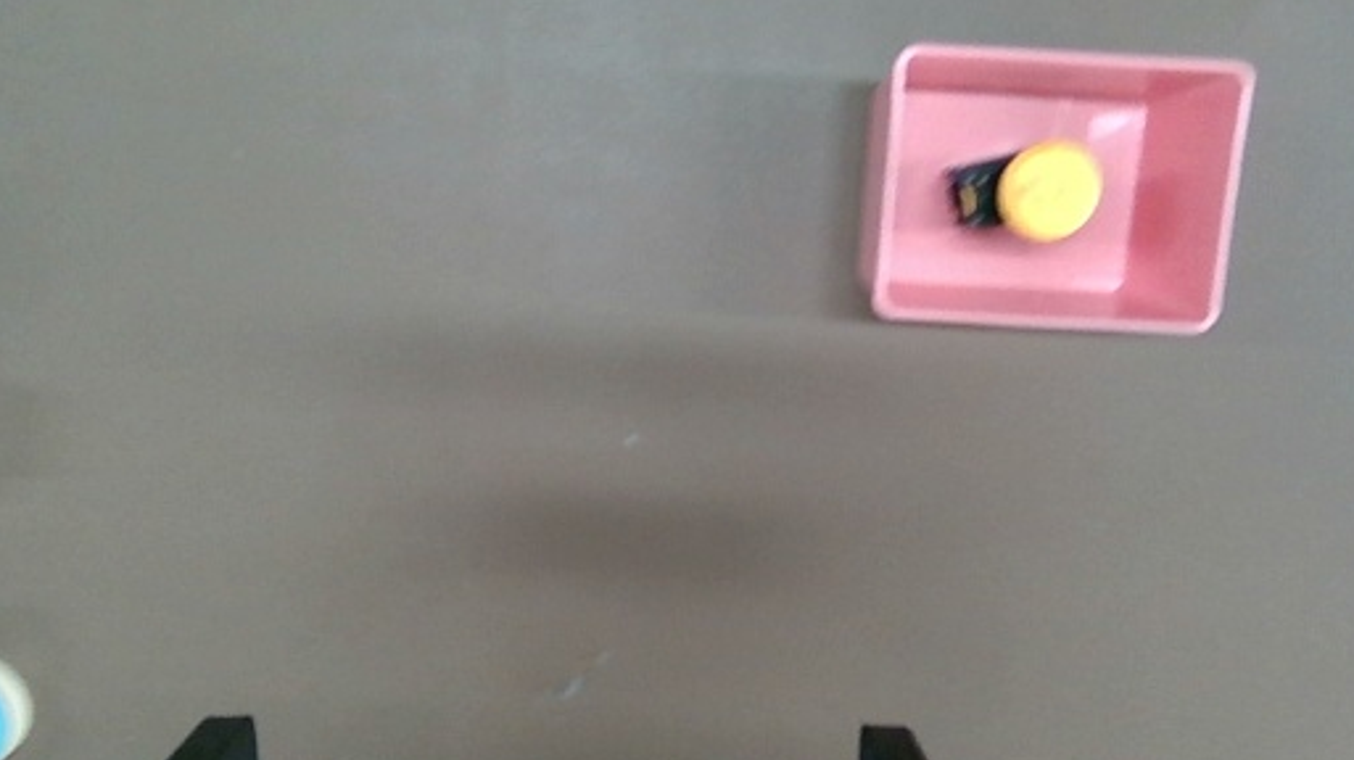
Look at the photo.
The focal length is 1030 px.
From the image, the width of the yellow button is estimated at 1.6 inches.
